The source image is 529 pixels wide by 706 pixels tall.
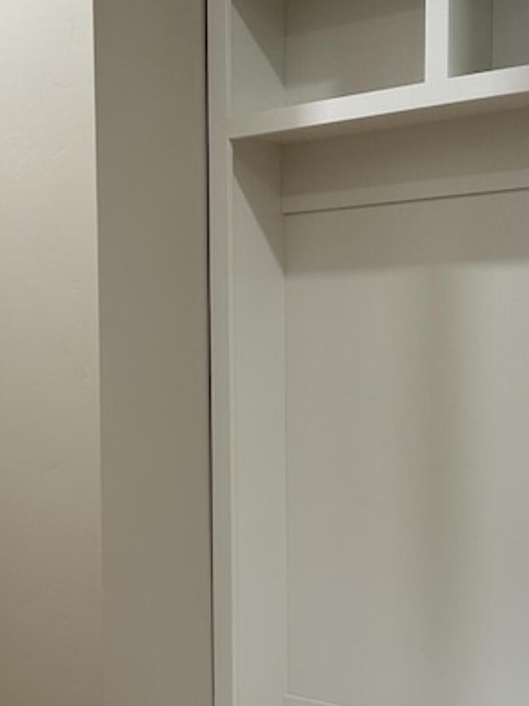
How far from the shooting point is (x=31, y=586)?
223 centimetres

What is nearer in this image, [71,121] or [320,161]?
[71,121]

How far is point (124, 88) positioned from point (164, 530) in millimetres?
868

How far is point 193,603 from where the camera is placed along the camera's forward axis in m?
2.36

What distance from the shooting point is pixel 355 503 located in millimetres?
2502

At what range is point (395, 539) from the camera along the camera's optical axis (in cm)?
245

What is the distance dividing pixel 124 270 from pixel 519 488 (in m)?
0.90

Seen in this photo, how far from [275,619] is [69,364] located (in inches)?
32.0

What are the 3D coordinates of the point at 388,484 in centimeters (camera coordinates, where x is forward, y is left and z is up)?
(246, -27, -29)

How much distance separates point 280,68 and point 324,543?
42.1 inches

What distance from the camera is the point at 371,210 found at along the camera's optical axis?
2475 mm

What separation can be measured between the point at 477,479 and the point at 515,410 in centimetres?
17

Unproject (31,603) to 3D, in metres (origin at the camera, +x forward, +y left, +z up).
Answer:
(2.23, 0.47, -0.50)

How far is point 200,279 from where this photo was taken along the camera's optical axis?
2394 mm

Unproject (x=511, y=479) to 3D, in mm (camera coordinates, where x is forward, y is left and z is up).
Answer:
(2302, -496, -256)

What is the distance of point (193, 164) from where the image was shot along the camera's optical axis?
7.78ft

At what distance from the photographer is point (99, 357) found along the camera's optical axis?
83.4 inches

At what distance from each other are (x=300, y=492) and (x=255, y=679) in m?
0.43

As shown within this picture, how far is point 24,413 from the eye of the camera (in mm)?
2238
